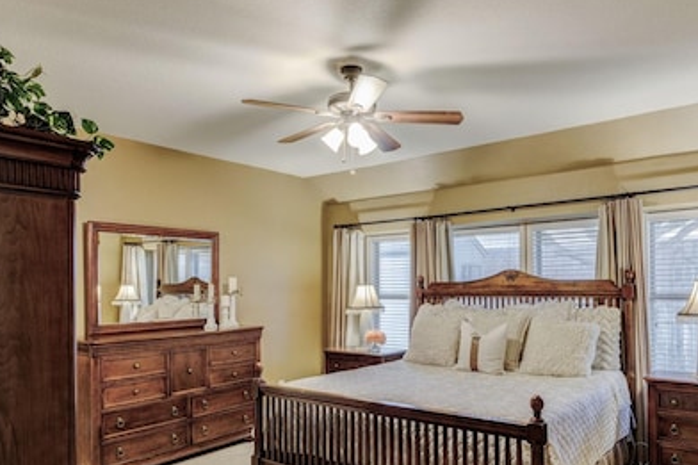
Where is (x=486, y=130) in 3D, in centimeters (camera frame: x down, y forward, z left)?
(-83, 448, -115)

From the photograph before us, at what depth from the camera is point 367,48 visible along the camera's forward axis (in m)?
3.01

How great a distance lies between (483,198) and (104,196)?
3.33 metres

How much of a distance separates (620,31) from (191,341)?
12.5ft

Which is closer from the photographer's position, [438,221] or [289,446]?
[289,446]

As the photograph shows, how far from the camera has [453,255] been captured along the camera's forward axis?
5.29 meters

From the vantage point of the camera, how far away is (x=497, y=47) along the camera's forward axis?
2941mm

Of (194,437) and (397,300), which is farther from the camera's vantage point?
(397,300)

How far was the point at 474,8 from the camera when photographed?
2556 mm

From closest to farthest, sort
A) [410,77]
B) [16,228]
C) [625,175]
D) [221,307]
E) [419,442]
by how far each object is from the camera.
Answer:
[16,228] → [419,442] → [410,77] → [625,175] → [221,307]

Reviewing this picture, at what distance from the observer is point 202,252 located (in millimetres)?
5218

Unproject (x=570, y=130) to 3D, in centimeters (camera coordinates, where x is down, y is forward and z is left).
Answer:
(-82, 435, -181)

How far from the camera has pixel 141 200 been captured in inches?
191

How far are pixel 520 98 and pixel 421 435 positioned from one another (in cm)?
234

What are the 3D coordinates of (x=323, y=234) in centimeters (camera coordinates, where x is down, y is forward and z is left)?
(4, 654, 29)

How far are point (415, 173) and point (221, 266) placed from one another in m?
2.15

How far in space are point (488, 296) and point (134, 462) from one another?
10.6 ft

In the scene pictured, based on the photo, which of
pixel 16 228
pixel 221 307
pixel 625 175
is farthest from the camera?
pixel 221 307

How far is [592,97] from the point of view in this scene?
3.65 metres

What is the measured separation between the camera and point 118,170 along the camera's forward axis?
4702 millimetres

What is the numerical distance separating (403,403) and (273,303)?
3.12 metres

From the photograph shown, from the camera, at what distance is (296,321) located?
241 inches

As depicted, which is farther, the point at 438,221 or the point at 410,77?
the point at 438,221
